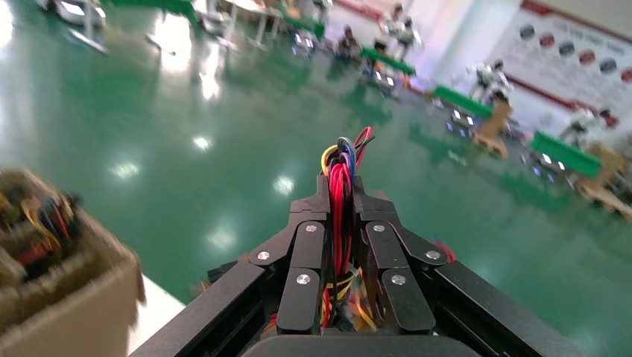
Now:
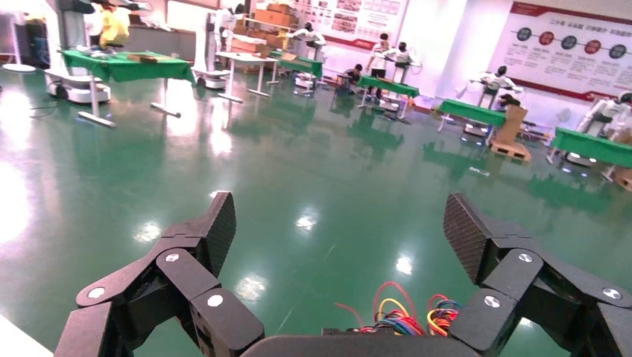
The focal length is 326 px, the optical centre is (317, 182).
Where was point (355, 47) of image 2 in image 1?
[361, 15]
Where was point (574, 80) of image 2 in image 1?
[563, 87]
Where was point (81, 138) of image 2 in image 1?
[69, 59]
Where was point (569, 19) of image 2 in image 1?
[571, 24]
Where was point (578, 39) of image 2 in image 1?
[576, 46]
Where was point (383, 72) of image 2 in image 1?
[385, 46]
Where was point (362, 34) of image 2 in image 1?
[371, 2]
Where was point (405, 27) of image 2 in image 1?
[415, 4]
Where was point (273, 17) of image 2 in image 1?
out of view
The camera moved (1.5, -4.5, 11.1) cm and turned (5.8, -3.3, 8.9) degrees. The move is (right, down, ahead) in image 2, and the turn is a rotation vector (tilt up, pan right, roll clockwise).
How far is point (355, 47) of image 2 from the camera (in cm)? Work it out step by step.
Same point in image 1: (361, 15)
Lens distortion: small
Corrected for the turn = (361, 15) rotated by (-5.8, 3.3, -8.9) degrees = (355, 48)
Parallax in y = 48 - 47 = 1 px, too small to triangulate
Depth by eye ≈ 635.3 cm
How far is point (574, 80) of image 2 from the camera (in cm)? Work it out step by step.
Same point in image 1: (563, 87)
Lens distortion: small
Corrected for the turn = (563, 87) rotated by (-5.8, 3.3, -8.9) degrees = (570, 80)
Parallax in x = 570 - 574 = -4 px, too small to triangulate
Depth by eye ≈ 521.5 cm
